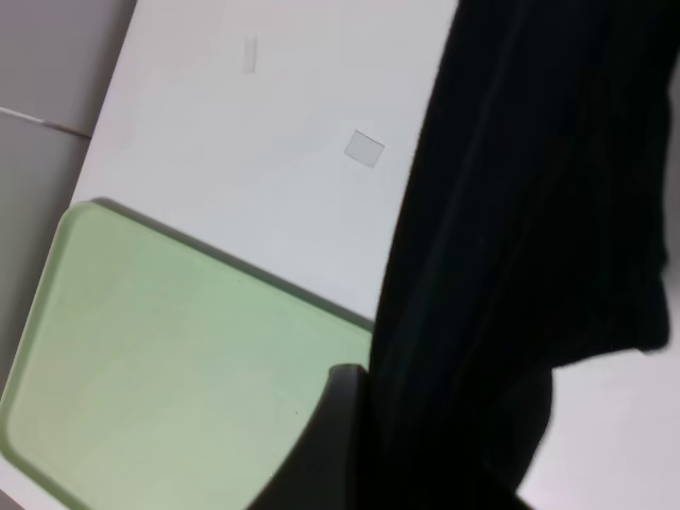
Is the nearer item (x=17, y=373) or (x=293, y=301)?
(x=293, y=301)

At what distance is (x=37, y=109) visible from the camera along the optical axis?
2.026 ft

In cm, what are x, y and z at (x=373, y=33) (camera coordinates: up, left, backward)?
(17.1, -2.7, -51.1)

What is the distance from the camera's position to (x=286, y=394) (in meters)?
0.522

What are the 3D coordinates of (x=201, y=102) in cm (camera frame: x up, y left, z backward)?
(13.4, 12.3, -58.2)

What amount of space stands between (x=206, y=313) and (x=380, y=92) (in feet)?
0.780

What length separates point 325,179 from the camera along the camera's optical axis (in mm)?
521

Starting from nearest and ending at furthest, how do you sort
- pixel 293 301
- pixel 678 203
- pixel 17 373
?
pixel 678 203, pixel 293 301, pixel 17 373

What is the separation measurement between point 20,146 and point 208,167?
193 millimetres

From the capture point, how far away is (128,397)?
593 mm

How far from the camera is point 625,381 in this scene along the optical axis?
41.8 cm

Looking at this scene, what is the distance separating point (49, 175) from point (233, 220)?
0.736ft

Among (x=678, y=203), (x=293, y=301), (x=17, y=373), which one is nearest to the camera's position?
(x=678, y=203)

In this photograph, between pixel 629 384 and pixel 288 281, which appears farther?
pixel 288 281

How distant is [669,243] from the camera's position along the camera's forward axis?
1.348ft

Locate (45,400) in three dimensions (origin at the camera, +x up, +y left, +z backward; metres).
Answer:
(-0.145, 0.287, -0.639)

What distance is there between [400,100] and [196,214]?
20.9 centimetres

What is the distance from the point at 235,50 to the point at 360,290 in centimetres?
24.2

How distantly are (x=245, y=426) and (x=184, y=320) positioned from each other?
109 millimetres

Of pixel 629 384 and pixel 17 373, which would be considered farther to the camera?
pixel 17 373

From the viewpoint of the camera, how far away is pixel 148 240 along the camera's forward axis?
0.596 m

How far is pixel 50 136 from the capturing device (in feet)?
2.086

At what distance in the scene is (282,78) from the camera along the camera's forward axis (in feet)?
1.789
